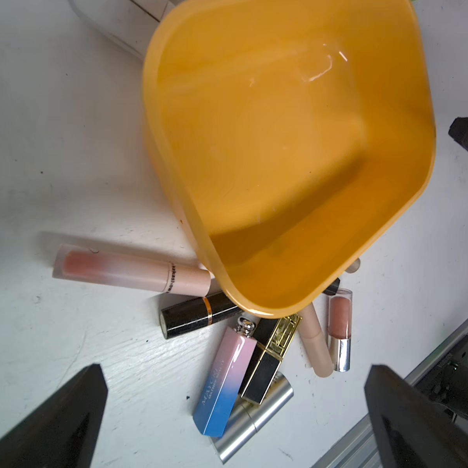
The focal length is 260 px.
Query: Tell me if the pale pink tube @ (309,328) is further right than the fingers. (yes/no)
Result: Yes.
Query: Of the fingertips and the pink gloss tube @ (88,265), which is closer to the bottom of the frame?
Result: The fingertips.
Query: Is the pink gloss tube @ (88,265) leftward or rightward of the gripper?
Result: Left.
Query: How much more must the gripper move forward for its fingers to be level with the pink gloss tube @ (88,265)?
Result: 6.1 cm.
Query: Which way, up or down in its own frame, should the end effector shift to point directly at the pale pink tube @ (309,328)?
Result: Down.
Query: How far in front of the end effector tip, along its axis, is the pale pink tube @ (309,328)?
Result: 11.4 cm.
